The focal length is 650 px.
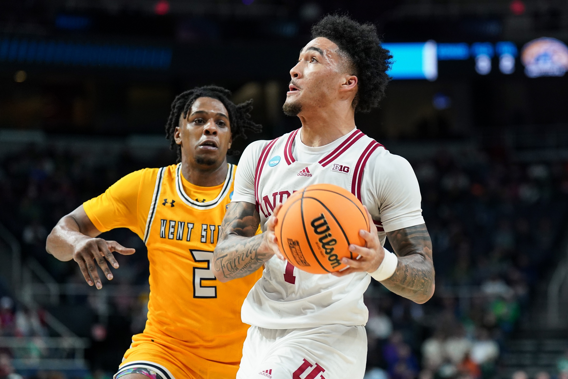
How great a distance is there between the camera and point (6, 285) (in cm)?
1416

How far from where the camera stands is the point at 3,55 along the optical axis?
658 inches

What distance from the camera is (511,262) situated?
16.2m

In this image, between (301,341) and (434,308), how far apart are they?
39.8 feet

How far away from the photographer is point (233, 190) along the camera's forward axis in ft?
13.2

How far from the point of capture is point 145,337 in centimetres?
442

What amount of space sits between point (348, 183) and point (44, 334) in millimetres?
10708

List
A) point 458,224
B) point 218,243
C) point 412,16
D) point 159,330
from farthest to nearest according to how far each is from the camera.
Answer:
point 412,16
point 458,224
point 159,330
point 218,243

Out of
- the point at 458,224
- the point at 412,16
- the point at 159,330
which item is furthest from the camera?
the point at 412,16

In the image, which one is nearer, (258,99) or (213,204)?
(213,204)

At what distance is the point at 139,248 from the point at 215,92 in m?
11.2

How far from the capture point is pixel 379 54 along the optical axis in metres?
3.89

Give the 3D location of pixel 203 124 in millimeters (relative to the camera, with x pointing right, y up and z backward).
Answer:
(-603, 486, -4922)

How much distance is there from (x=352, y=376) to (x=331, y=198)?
1021 millimetres

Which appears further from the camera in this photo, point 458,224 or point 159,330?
point 458,224

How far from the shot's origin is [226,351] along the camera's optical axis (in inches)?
172

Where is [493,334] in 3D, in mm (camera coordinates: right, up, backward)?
(4477, -3093, -14008)

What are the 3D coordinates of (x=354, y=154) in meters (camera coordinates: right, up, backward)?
(0.38, 0.18, -3.49)

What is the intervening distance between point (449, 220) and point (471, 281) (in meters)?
2.64

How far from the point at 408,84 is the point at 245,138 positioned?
1542 cm

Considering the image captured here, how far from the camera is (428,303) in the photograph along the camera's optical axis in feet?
49.9

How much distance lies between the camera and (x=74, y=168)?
18.7 meters

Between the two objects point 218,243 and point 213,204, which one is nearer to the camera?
point 218,243
